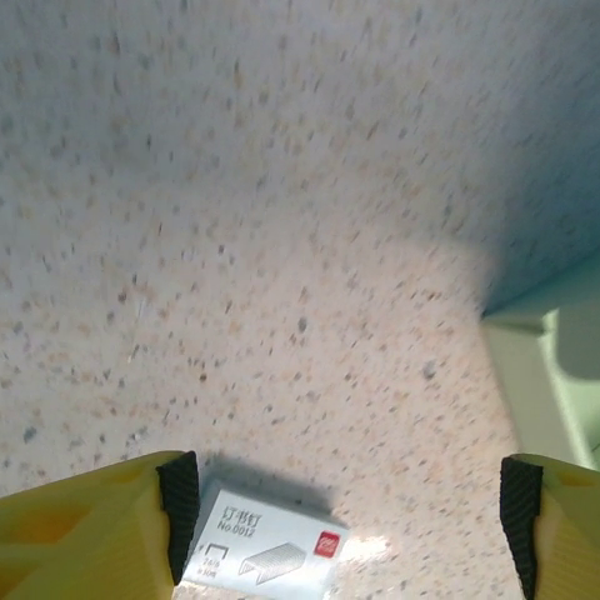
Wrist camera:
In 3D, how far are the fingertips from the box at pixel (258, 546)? roughly 9.4cm
